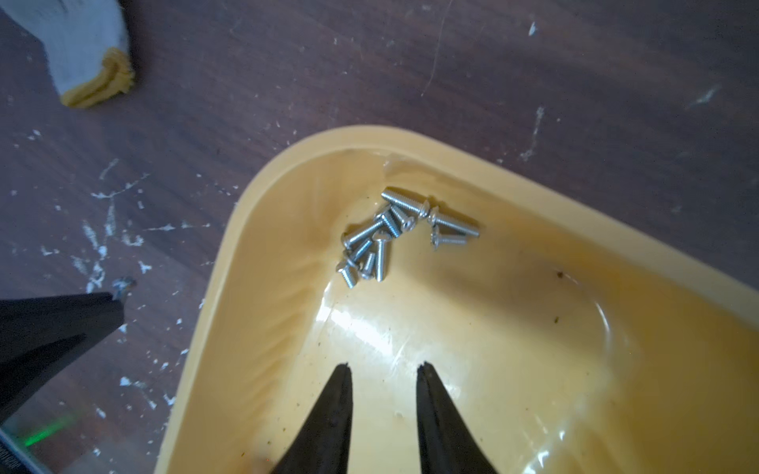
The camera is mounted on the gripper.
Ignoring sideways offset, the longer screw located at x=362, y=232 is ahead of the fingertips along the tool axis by 0.059 meters.
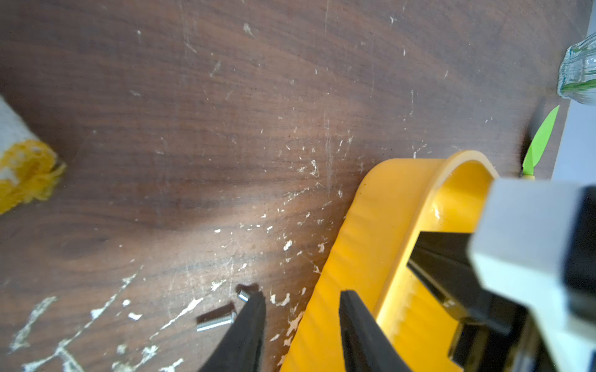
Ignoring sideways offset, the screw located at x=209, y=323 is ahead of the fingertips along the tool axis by 0.019 meters.
